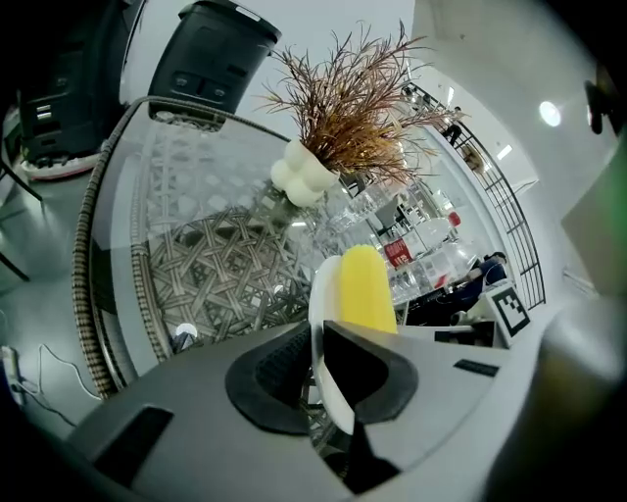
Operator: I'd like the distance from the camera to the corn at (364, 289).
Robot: I'd estimate 13.2 centimeters.
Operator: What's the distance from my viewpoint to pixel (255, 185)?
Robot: Estimated at 21.1 centimeters.
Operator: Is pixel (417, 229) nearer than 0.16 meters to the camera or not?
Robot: No
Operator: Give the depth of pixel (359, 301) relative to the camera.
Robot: Estimated at 12.9 centimeters.
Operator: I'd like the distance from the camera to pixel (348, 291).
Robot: It's roughly 13.4 centimeters from the lens.
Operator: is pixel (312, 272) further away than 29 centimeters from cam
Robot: No
